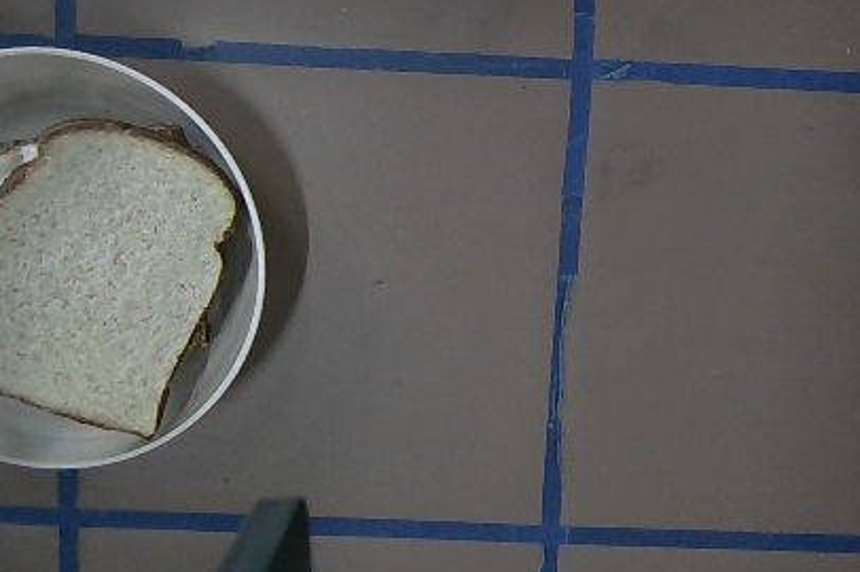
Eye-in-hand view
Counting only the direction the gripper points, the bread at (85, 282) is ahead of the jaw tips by 0.28 meters.
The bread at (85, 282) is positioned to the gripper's left.
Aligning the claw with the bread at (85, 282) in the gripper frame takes 0.21 meters to the left and 0.03 meters down.
